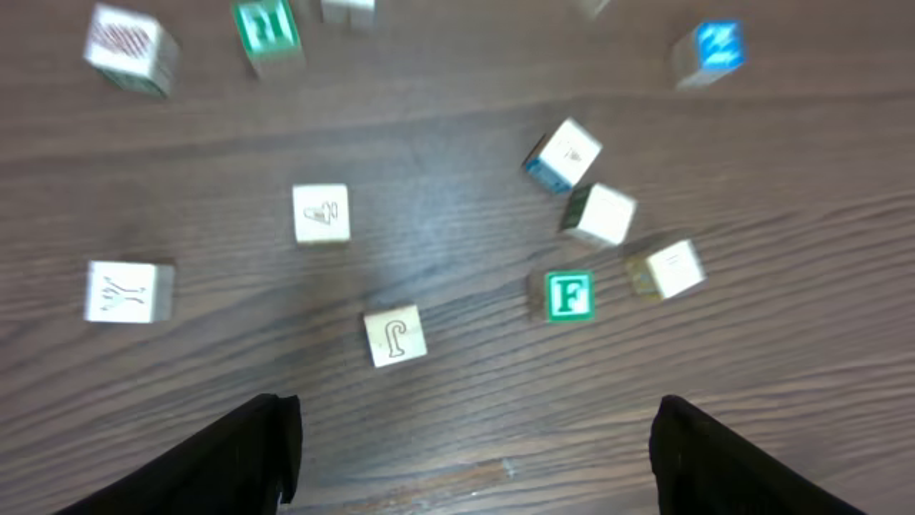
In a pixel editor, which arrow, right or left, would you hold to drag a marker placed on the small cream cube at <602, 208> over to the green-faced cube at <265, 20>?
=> Left
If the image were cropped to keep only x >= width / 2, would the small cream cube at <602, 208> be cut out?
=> No
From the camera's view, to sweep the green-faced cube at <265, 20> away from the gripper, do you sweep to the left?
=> Yes
